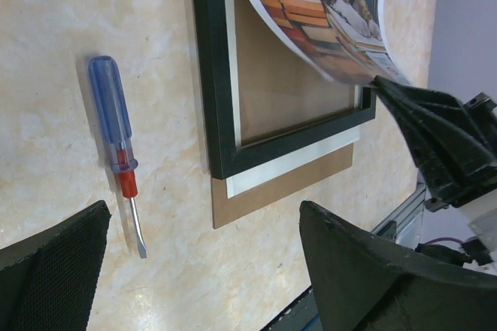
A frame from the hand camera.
Operator: Is the screwdriver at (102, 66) less than 0.2 metres from where the fingers end? (Y/N)
Robot: Y
